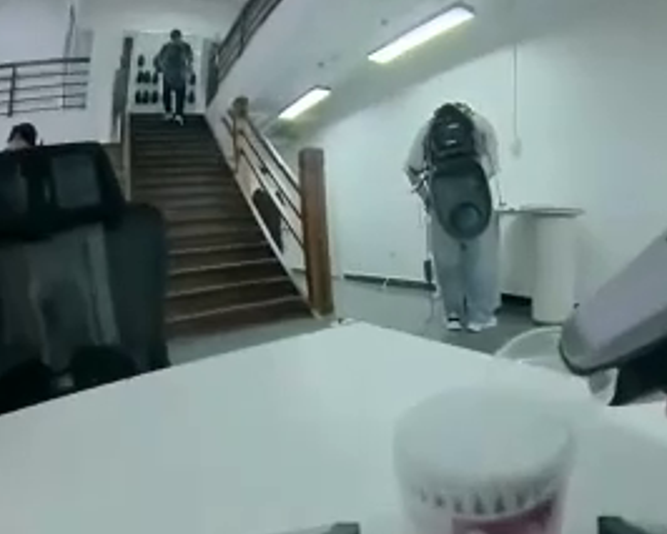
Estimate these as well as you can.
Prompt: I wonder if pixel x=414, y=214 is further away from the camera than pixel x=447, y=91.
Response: Yes

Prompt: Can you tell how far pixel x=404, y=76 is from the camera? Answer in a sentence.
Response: It's about 3.83 meters away.

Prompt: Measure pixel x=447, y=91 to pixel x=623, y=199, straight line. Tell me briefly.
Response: Close to 1.95 meters.

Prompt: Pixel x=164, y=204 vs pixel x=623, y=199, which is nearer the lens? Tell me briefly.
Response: Should be pixel x=623, y=199.

